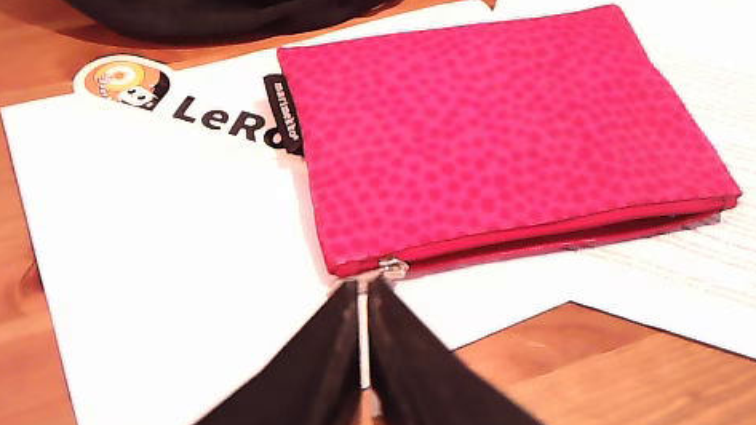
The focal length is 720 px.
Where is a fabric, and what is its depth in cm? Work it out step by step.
Pixel: (521, 136)
Edges: (307, 163), (687, 114)
Size in the image = √((687 − 307)² + (163 − 114)²) = 383 px
Real size ≈ 19.3 cm
Depth = focal length × real size ÷ size in the image = 720 × 19.3 ÷ 383 = 36.3 cm
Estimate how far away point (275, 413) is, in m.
0.086
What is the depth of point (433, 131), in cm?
34.0
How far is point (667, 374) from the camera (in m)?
0.302
